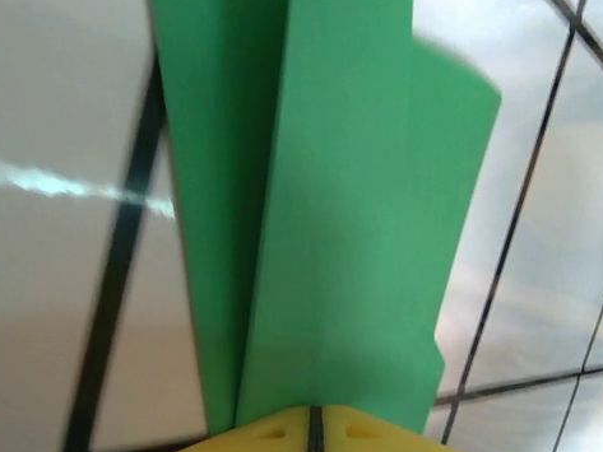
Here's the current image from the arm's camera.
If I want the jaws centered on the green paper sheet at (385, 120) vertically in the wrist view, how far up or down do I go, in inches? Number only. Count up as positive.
2.1
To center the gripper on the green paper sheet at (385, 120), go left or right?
right
